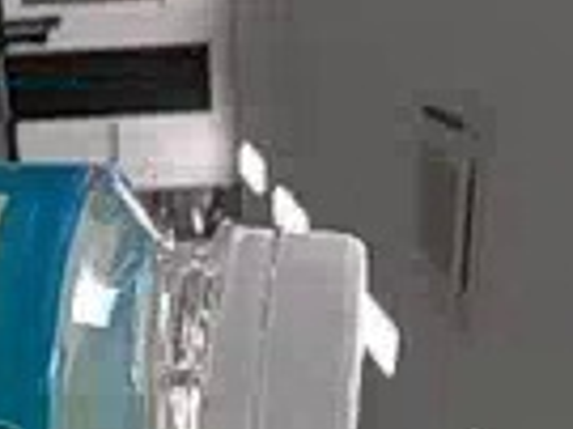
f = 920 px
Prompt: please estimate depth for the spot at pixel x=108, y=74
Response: 1001.7 cm

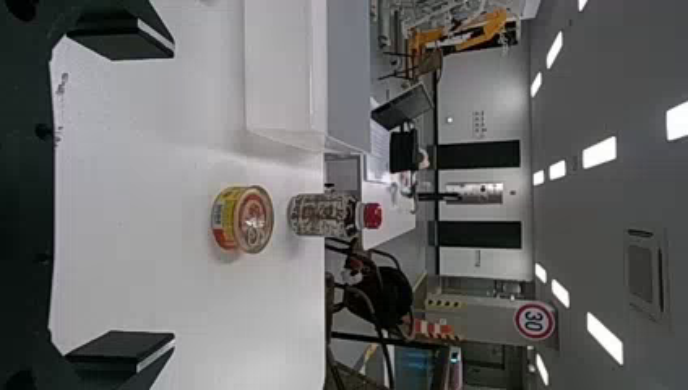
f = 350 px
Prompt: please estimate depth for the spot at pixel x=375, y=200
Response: 143.1 cm

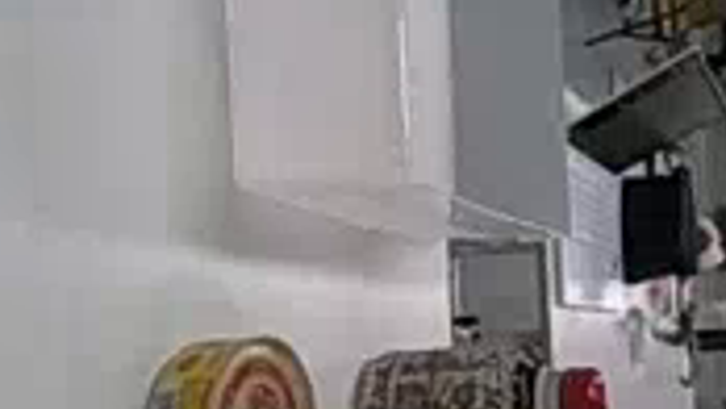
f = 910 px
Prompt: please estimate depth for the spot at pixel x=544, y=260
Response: 122.6 cm

